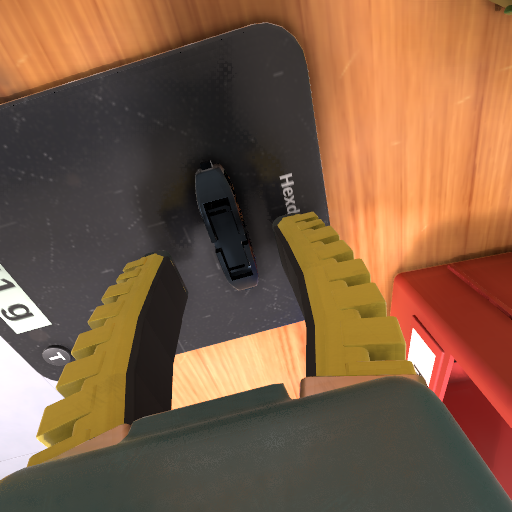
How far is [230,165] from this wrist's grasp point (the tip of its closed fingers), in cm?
5.0

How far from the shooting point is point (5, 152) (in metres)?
0.135

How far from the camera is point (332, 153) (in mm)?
168

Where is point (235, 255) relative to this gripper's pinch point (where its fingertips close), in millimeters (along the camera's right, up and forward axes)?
(2, 4, 16)

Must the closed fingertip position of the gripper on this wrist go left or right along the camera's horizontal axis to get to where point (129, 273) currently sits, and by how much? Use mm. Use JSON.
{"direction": "left", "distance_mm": 40}

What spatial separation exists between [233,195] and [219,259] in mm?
34

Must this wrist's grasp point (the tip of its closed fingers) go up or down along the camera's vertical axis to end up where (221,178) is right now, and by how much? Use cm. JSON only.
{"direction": "up", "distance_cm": 4.0}

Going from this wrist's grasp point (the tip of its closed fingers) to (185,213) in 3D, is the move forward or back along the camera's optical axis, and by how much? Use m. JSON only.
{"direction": "forward", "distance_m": 0.019}

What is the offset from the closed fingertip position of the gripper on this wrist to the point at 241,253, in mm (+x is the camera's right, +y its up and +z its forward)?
(5, 5, 16)

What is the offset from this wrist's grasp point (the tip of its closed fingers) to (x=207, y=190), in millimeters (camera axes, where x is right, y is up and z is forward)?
(-10, 34, -3)

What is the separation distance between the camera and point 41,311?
0.181 meters

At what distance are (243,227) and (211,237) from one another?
0.017 meters

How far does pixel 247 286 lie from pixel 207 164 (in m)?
0.071

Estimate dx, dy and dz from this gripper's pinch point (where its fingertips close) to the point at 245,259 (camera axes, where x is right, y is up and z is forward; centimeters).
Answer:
(0.7, 0.2, 1.8)

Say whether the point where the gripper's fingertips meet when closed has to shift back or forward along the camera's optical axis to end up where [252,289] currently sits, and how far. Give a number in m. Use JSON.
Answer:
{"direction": "forward", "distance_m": 0.048}

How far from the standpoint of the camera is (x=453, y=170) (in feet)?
0.592

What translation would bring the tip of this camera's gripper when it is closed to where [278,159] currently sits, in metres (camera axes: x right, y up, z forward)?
(0.025, 0.053, 0.009)

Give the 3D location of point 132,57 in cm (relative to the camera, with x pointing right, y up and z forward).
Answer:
(-5.8, 9.3, 13.7)

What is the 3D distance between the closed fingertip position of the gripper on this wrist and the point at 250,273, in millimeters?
26

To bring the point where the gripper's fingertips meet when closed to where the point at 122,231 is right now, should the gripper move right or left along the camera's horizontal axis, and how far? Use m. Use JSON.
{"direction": "left", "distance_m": 0.060}
